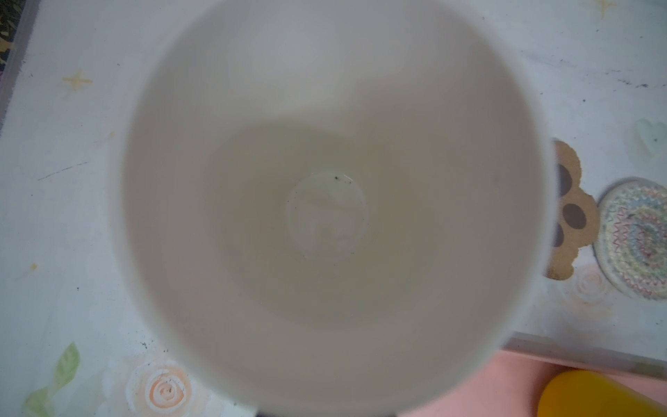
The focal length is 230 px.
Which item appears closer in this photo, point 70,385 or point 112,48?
point 70,385

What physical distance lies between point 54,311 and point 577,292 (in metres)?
0.451

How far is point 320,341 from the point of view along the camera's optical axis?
8.4 centimetres

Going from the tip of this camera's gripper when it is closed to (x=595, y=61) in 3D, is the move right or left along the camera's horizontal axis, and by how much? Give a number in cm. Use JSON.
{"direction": "right", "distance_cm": 27.5}

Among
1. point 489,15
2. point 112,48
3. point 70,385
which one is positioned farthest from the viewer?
point 489,15

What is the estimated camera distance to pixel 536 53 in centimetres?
23.3

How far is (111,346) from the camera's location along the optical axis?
188mm

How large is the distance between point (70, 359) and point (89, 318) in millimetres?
32

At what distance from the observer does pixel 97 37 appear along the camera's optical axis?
20.7 cm

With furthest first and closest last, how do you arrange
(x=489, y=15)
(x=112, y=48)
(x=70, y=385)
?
1. (x=489, y=15)
2. (x=112, y=48)
3. (x=70, y=385)

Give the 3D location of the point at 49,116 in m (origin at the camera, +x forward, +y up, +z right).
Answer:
(0.200, 0.068, -0.236)

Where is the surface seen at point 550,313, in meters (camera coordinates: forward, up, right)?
(0.212, -0.096, 0.204)

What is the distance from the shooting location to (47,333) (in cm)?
18.6

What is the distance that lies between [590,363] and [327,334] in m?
0.279

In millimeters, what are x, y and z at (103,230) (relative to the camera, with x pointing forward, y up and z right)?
(195, -23, -185)

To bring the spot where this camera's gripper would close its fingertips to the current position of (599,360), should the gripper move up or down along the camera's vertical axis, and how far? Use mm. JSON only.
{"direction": "down", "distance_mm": 83}

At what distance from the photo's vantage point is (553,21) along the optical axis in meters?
0.237

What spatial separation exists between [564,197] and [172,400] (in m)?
0.376

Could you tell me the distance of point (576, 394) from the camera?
179 mm

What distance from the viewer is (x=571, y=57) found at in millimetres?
235

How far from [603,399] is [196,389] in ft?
0.999

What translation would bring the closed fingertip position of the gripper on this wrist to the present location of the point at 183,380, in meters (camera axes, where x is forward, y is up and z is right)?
(0.095, -0.085, -0.114)

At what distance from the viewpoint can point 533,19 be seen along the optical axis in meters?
0.236

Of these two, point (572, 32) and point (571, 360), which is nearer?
point (571, 360)

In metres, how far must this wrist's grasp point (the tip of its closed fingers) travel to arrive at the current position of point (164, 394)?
0.185

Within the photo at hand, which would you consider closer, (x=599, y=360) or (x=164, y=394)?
(x=164, y=394)

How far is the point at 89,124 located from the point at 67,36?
78 millimetres
